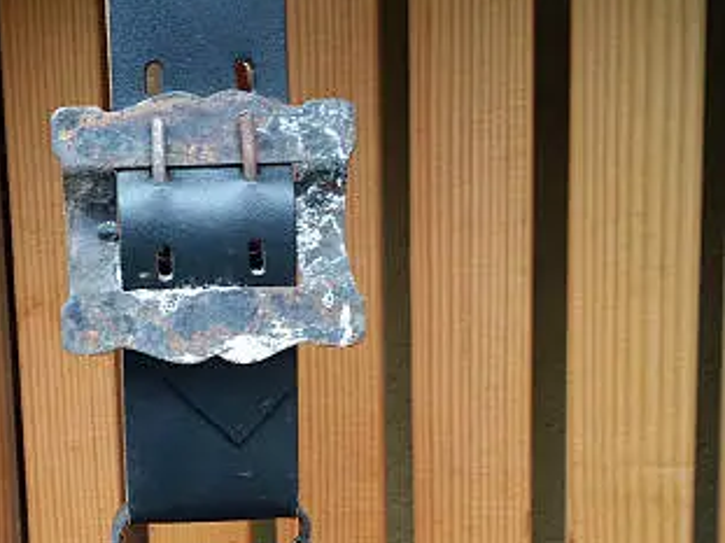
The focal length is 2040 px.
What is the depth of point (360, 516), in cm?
97.3
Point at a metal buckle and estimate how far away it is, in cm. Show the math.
Pixel: (257, 187)
Edges: (68, 222), (343, 231)
Span in pixels = √((343 − 68)² + (231 − 222)²) = 275 px
Real span ≈ 10.0 cm
Depth = focal length × real span ÷ span in pixels = 2040 × 10.0 ÷ 275 = 74.2 cm
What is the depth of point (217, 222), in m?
0.74
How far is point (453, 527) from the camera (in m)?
0.97
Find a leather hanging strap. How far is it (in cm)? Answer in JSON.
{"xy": [199, 47], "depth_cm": 75.6}
